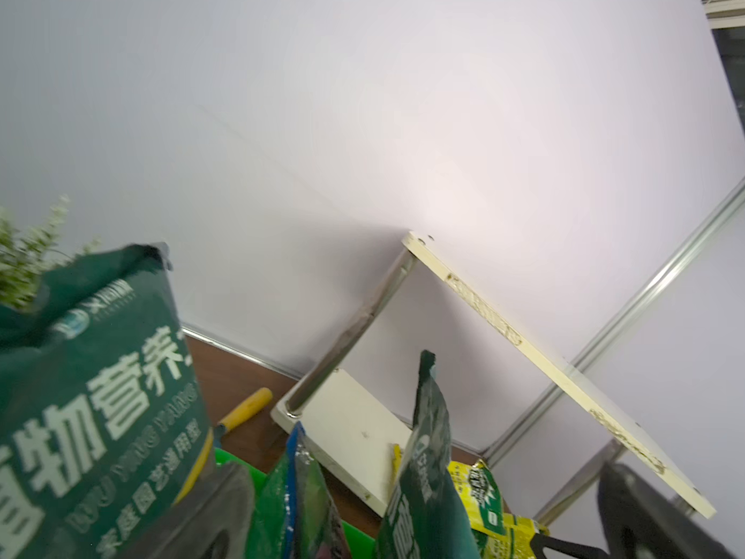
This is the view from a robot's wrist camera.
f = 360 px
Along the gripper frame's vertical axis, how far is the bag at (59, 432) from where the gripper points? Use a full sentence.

The TCP, moving up or down in the end effector's frame to center on the bag at (59, 432), needs to go 2.3 cm down.

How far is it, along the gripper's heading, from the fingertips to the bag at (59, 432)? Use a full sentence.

The approach-axis offset between the TCP and the bag at (59, 432) is 2.6 cm.

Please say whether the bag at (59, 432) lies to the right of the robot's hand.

No

